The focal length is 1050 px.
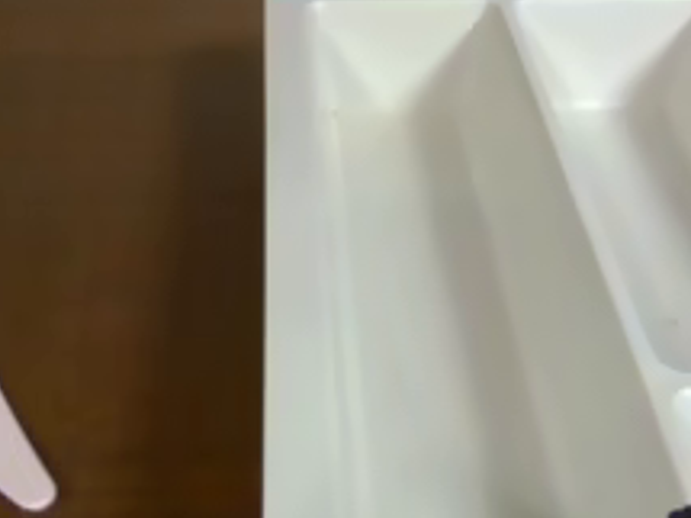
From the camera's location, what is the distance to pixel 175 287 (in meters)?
0.352

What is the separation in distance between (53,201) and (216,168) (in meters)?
0.065

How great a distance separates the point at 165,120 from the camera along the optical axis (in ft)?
1.410

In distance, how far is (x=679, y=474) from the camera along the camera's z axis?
0.248 meters

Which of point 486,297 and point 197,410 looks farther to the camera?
point 486,297

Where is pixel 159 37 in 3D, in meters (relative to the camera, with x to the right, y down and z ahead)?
(-0.089, -0.105, 0.483)

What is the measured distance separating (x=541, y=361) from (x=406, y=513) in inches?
2.70

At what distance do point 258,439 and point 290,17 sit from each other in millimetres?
178

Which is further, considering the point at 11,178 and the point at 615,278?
the point at 11,178

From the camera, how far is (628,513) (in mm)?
270

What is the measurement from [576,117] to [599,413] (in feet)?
0.604

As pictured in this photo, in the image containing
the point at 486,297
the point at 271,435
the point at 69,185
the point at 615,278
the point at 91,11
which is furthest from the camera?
the point at 91,11

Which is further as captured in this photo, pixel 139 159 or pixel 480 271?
pixel 139 159

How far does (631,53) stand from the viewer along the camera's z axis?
17.03 inches

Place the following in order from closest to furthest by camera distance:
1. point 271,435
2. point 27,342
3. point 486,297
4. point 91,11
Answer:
point 271,435 < point 27,342 < point 486,297 < point 91,11

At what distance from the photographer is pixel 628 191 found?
1.345ft

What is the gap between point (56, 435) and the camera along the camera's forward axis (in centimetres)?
30.0

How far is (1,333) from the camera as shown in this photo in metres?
0.331

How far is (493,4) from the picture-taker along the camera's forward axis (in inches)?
16.36

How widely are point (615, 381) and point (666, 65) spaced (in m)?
0.193

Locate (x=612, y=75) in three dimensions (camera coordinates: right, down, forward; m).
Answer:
(0.105, -0.074, 0.438)

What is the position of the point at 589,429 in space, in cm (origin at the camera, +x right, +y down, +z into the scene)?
(6.3, 4.5, 29.7)

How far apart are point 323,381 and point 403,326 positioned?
8.4 centimetres
